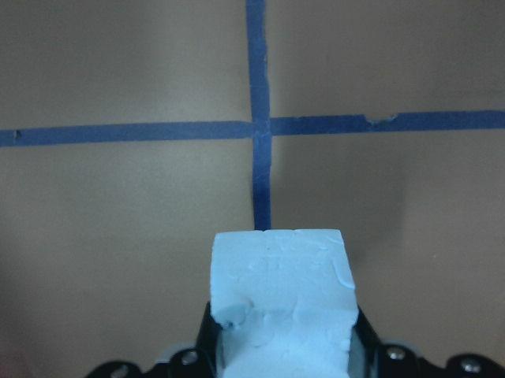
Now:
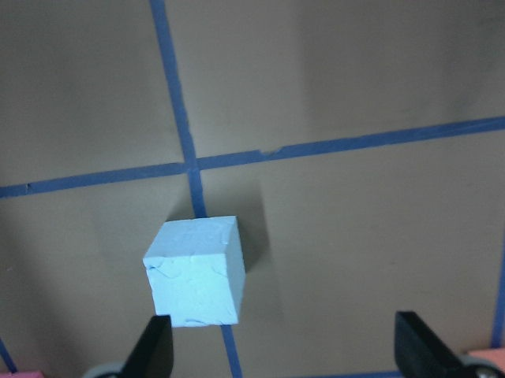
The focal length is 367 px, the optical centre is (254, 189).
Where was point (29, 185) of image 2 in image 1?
[19, 133]
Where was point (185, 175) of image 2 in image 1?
[250, 140]
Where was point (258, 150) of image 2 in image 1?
[363, 116]
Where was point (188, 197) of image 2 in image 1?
[248, 172]
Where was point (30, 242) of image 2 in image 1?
[13, 214]
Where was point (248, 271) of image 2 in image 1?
hidden
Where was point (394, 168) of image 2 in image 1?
out of view
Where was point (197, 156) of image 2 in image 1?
[272, 114]
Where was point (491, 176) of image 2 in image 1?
out of view
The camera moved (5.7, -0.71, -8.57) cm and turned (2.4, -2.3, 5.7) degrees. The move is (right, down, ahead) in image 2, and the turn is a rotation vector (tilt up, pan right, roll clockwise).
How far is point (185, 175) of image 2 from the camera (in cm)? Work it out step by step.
Match in image 1: (250, 140)
Lens distortion: small
With the camera's turn undone = (250, 140) rotated by (-2.4, 2.3, -5.7) degrees = (261, 155)
Disparity in x = 261 − 185 = 76 px
Pixels from centre = 261 − 254 = 7 px
Depth = (focal length × move right − pixels from centre × move ahead) / disparity = (367 × 5.7 − 7 × (-8.57)) / 76 = (2091.9 − (-59.99)) / 76 = 2151.89 / 76 = 28.3 cm
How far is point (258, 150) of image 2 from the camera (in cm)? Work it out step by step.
Match in image 1: (363, 116)
Lens distortion: small
With the camera's turn undone = (363, 116) rotated by (-2.4, 2.3, -5.7) degrees = (371, 120)
Disparity in x = 371 − 258 = 113 px
Pixels from centre = 371 − 254 = 117 px
Depth = (focal length × move right − pixels from centre × move ahead) / disparity = (367 × 5.7 − 117 × (-8.57)) / 113 = (2091.9 − (-1002.69)) / 113 = 3094.59 / 113 = 27.4 cm
